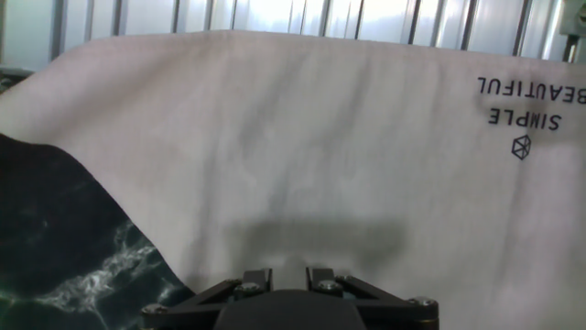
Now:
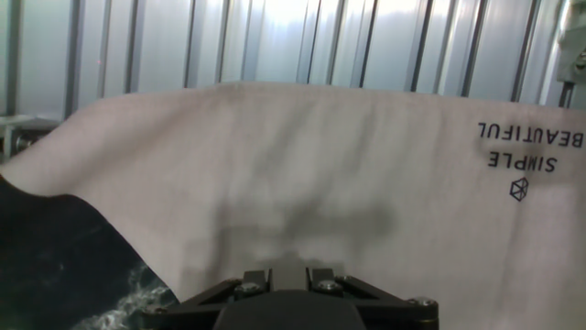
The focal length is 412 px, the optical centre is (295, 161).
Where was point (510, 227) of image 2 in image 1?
[512, 189]
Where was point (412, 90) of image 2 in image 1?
[409, 43]
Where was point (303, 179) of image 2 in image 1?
[295, 135]
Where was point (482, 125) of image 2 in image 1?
[482, 79]
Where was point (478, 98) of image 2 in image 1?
[477, 52]
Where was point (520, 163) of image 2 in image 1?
[522, 119]
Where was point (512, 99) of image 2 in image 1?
[513, 54]
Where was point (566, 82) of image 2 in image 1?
[570, 36]
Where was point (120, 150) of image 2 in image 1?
[104, 99]
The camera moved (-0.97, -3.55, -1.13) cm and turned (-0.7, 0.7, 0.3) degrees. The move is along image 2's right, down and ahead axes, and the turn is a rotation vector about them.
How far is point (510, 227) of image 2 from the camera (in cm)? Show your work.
Same point in image 1: (512, 189)
Lens distortion: small
Without the rotation = (512, 189) rotated by (0.7, -0.7, -0.3) degrees = (506, 183)
Disparity in y = 183 − 227 = -44 px
Pixels from centre = 183 − 161 = 22 px
Depth = (focal length × move down − pixels from centre × move ahead) ÷ disparity = (412 × (-3.55) − 22 × (-1.13)) ÷ (-44) = (-1462.6 − (-24.86)) ÷ (-44) = -1437.74 ÷ (-44) = 32.7 cm
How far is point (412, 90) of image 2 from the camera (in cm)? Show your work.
Same point in image 1: (409, 43)
Lens distortion: small
Without the rotation = (409, 43) rotated by (0.7, -0.7, -0.3) degrees = (403, 37)
Disparity in y = 37 − 90 = -53 px
Pixels from centre = 37 − 161 = -124 px
Depth = (focal length × move down − pixels from centre × move ahead) ÷ disparity = (412 × (-3.55) − (-124) × (-1.13)) ÷ (-53) = (-1462.6 − 140.12) ÷ (-53) = -1602.72 ÷ (-53) = 30.2 cm
